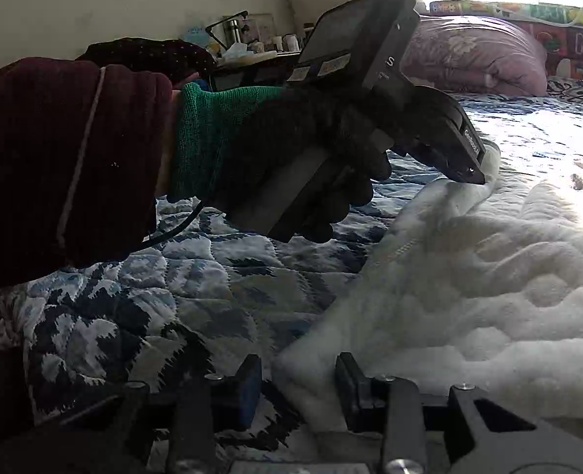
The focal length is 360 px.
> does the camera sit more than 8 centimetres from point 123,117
yes
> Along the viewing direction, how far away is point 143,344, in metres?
0.205
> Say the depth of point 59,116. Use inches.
5.3
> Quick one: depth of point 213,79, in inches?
54.9
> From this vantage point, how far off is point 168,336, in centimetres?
20.8
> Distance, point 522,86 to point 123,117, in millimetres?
1241
